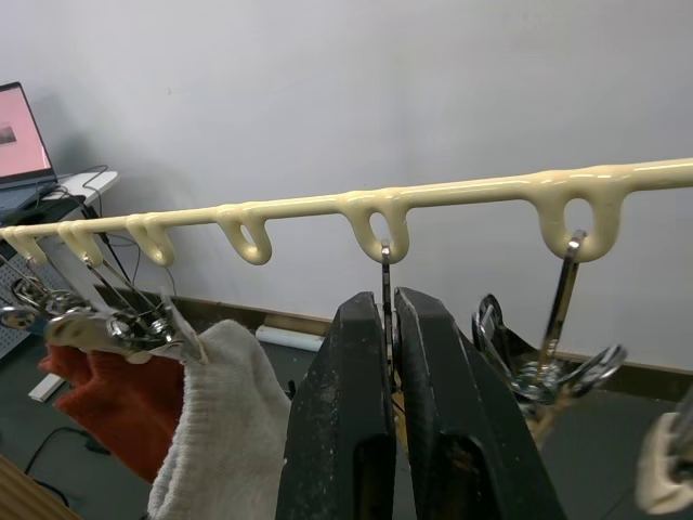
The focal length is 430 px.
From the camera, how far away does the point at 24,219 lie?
89.4 centimetres

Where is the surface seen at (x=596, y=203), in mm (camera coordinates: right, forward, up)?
(59, 98, 14)

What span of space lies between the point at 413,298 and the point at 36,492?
0.530m

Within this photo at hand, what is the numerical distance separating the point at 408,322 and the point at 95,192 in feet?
3.428

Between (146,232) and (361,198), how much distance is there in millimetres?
84

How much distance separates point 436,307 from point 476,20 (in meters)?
0.683

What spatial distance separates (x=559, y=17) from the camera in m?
0.593

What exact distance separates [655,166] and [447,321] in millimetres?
61

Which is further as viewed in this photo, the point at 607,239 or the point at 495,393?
the point at 607,239

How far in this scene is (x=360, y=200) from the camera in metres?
0.115

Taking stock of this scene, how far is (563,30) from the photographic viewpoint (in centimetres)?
60.0

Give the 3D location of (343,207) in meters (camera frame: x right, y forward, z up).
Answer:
(0.000, 0.119, 0.015)

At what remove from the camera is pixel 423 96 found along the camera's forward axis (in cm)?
72.6

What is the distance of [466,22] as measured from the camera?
636mm

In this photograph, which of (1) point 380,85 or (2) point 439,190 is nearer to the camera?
(2) point 439,190

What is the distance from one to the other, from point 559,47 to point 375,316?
0.697 metres

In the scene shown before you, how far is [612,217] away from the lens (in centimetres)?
9.8

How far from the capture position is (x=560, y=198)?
10.1cm

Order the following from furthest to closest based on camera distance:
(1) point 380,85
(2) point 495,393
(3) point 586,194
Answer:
(1) point 380,85, (3) point 586,194, (2) point 495,393

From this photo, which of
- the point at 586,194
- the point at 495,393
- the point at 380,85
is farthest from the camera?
the point at 380,85

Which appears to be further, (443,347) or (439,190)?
(439,190)

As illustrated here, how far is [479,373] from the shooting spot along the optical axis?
7.0 centimetres

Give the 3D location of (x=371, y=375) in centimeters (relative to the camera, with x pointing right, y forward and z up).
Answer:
(0.4, 6.7, -1.8)
